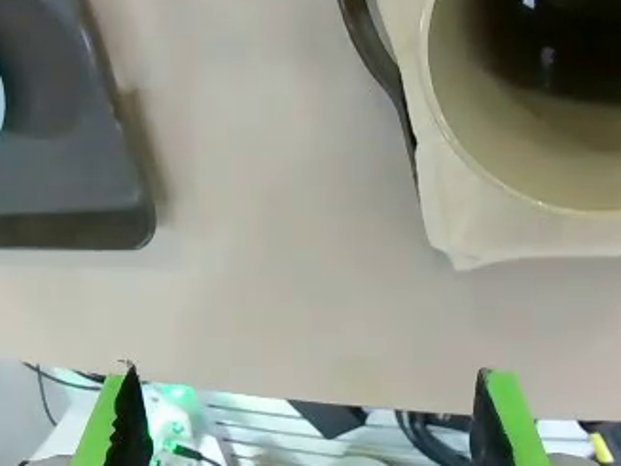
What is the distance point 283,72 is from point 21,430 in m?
3.004

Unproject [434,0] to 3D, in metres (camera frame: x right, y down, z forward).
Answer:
(0.031, -0.057, 0.162)

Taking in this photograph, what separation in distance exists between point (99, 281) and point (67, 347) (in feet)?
0.382

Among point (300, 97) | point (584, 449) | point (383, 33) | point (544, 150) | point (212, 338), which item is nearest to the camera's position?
point (544, 150)

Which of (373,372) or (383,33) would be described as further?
(373,372)

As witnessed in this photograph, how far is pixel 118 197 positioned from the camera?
0.471 metres

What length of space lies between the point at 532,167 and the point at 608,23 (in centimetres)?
13.6

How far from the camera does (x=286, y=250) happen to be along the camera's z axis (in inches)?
17.50

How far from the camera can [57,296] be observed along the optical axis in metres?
0.570

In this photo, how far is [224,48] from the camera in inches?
14.94

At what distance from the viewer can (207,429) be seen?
32.84 inches

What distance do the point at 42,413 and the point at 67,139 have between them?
2567 millimetres

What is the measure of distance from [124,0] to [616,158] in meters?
0.304

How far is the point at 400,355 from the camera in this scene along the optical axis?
0.458m

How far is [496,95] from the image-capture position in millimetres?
210

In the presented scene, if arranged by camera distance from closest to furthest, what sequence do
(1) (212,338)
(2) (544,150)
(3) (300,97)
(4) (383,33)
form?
(2) (544,150) < (4) (383,33) < (3) (300,97) < (1) (212,338)

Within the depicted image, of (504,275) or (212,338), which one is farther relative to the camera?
(212,338)

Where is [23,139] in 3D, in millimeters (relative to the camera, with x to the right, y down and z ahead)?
(-212, -68, 474)

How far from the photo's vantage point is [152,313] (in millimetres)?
531

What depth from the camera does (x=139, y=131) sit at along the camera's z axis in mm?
435

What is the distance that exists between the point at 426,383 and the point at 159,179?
0.754 feet

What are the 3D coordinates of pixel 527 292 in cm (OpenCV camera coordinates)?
(12.9, 3.6, 39.5)

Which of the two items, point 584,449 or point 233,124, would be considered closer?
point 233,124
